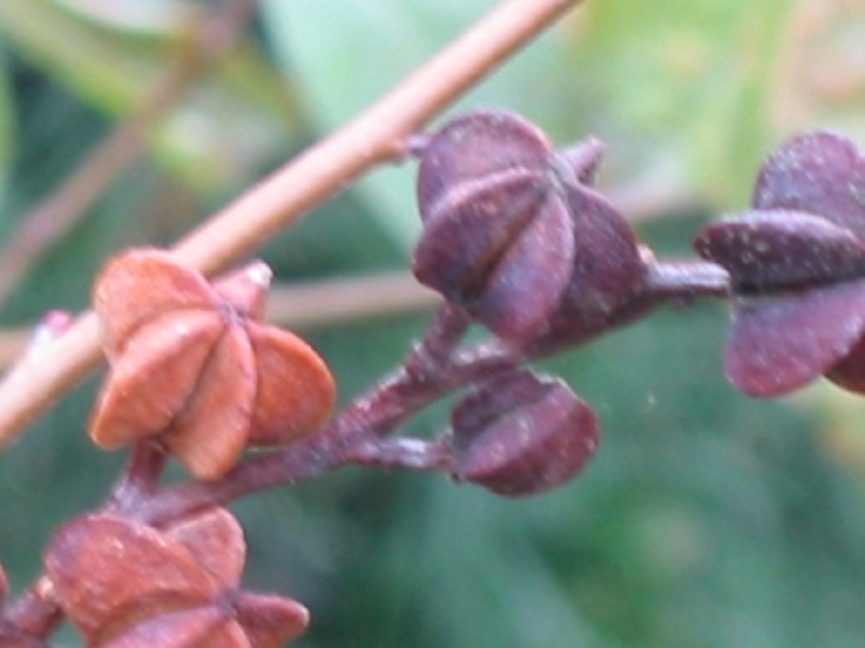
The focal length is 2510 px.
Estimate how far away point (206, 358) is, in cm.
9.6
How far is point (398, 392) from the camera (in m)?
0.10
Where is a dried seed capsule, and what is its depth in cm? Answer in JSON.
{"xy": [821, 275], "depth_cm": 9.8}
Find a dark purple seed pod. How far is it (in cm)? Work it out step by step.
Position in the image: (524, 233)
Opposite edges: (436, 132), (606, 327)
Apparent size = √((606 - 436)² + (327 - 132)²) = 259 px
True size ≈ 1.0 cm
Distance = focal length · true size / apparent size = 2510 · 1.0 / 259 = 9.7 cm
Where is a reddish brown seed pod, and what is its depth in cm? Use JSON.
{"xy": [202, 365], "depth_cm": 9.6}
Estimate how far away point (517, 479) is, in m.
0.10
